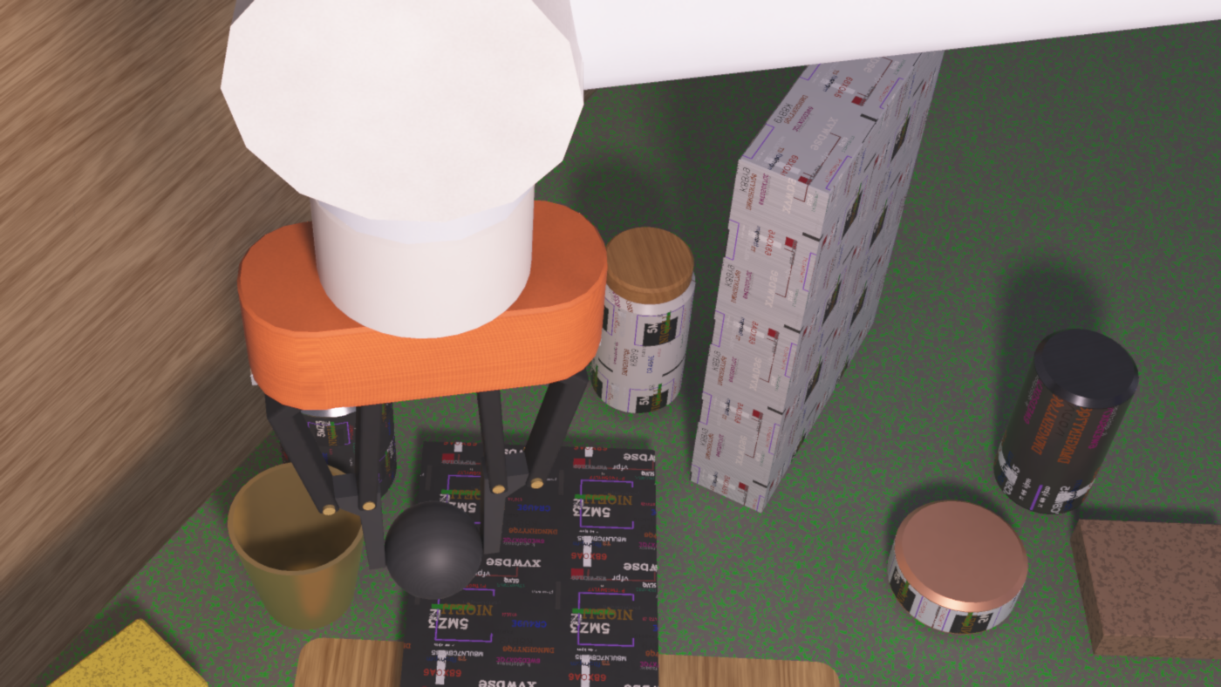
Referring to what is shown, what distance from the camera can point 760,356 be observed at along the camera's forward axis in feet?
3.335

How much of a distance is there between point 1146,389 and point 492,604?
507 mm

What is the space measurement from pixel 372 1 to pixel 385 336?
0.153 meters

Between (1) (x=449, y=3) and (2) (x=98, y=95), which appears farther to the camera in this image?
(2) (x=98, y=95)

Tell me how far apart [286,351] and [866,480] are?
2.203ft

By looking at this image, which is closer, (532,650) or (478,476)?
(532,650)

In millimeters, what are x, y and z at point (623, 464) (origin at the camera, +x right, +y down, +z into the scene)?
(8, 80, 1116)

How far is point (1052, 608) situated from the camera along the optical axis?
1088mm

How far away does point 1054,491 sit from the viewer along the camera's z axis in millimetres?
1112

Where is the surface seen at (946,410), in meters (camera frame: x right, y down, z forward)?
(0.237, 0.047, 1.191)

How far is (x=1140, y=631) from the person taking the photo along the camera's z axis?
1050mm

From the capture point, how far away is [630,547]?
1.074 metres

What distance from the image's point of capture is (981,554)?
1069mm

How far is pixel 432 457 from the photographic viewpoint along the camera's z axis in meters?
1.111

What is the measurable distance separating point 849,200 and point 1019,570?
0.274 meters

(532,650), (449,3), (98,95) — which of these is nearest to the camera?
(449,3)

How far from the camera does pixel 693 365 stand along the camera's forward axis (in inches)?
47.45
